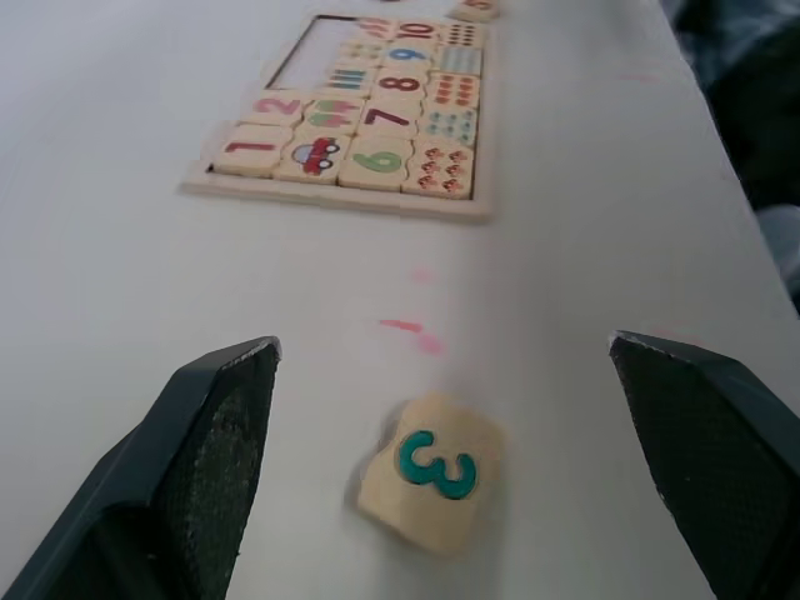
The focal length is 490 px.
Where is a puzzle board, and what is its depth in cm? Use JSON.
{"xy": [370, 118], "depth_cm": 23.9}
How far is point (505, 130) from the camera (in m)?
0.244
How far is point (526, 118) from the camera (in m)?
0.254
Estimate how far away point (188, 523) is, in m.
0.060
